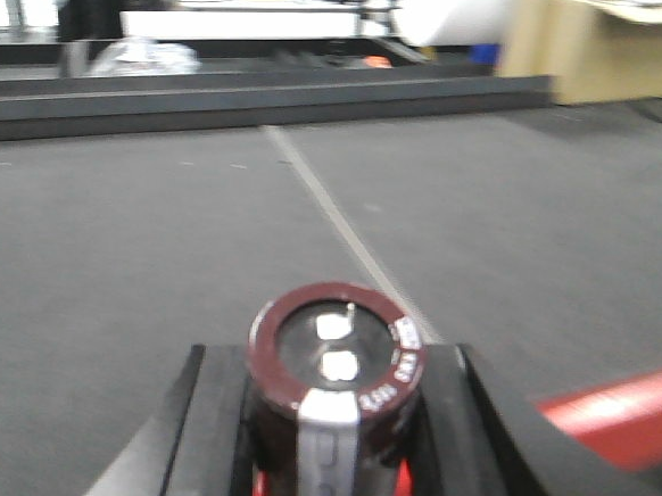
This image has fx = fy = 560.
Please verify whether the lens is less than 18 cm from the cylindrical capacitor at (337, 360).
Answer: yes
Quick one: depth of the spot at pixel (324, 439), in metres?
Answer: Depth: 0.093 m.
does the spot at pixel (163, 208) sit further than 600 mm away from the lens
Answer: yes
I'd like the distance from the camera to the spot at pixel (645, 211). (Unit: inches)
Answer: Roughly 36.4 in.
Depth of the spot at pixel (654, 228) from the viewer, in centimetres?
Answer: I'd estimate 87.6 cm.
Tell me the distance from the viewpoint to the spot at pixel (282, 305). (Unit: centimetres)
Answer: Somewhere near 10.8 cm.
